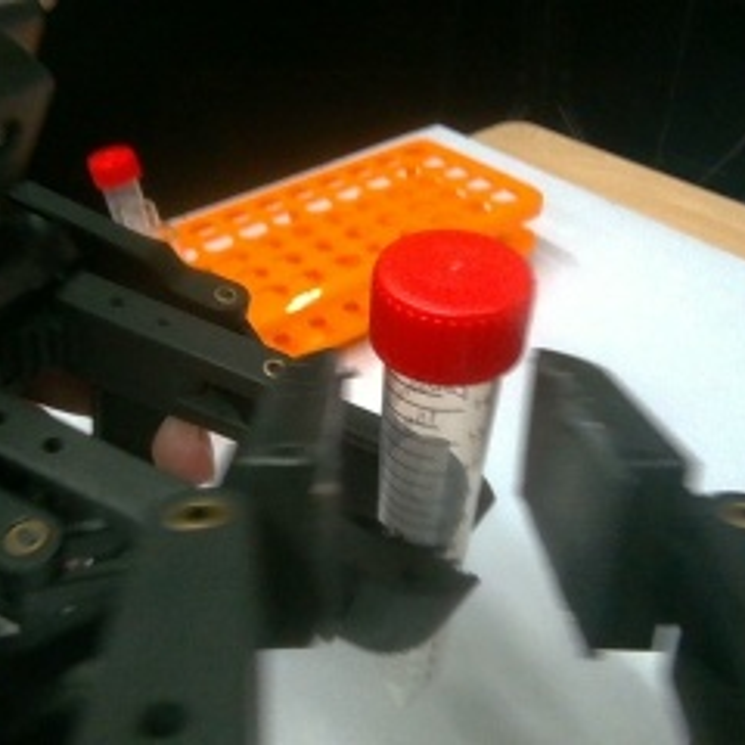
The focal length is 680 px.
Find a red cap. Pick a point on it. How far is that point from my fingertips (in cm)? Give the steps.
Where the fingertips would meet: pixel (421, 411), depth ≈ 11.2 cm
Red cap: pixel (467, 333), depth ≈ 8.7 cm
Forward = object depth - fingertip depth = 8.7 - 11.2 = -2.5 cm
Right of the fingertips ≈ 0.4 cm
Down from the fingertips ≈ -1.1 cm
Distance = sqrt(forward^2 + right^2 + down^2) = sqrt((-2.5)^2 + 0.4^2 + (-1.1)^2) = 2.8 cm
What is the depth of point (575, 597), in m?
0.09
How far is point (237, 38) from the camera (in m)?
1.05
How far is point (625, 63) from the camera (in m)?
1.46
